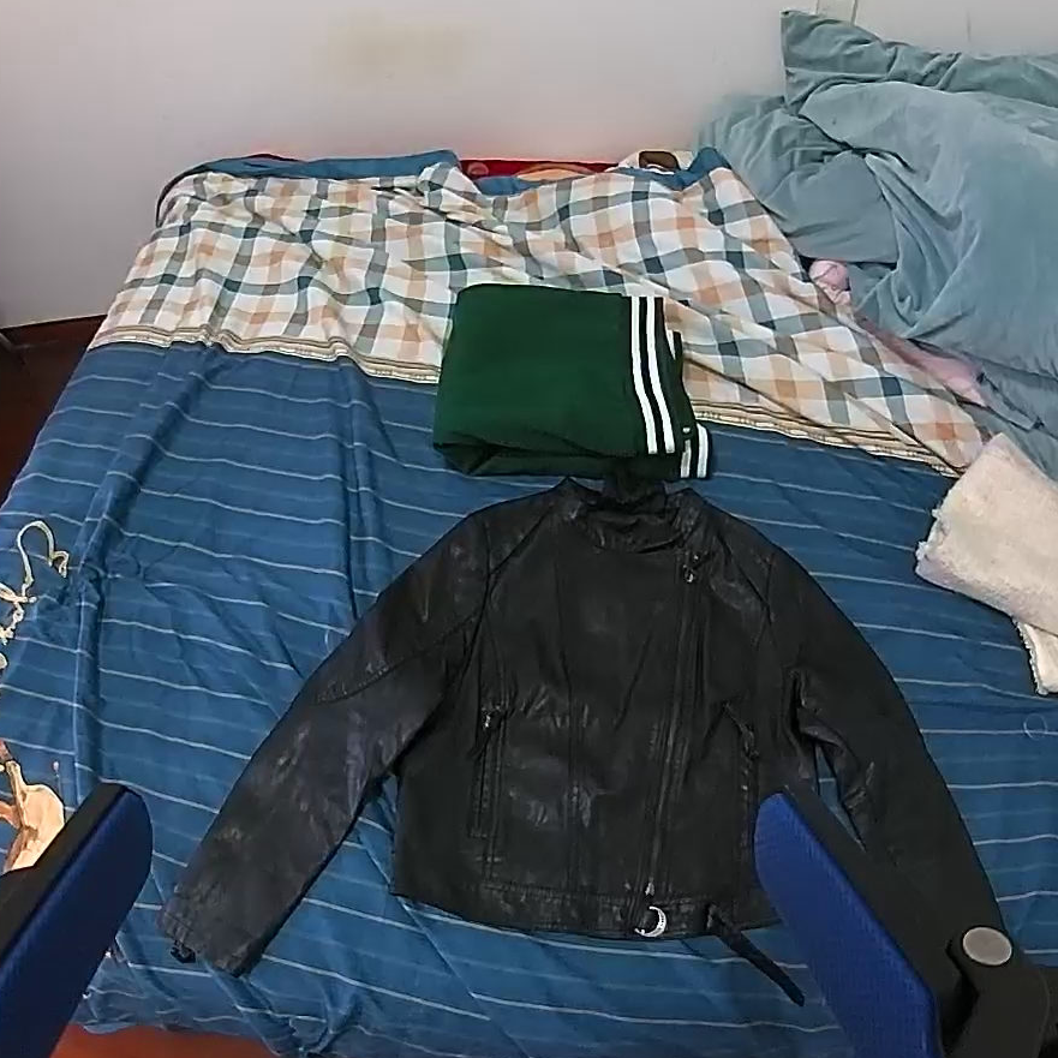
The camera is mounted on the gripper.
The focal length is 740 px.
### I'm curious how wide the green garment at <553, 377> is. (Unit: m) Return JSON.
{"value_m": 0.277}

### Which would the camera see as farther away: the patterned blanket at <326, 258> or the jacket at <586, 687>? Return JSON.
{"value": "patterned blanket"}

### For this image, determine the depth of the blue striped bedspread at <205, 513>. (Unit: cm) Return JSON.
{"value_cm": 82.4}

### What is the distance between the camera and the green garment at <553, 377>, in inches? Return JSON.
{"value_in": 31.8}

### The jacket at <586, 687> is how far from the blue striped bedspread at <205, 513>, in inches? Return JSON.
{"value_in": 18.5}

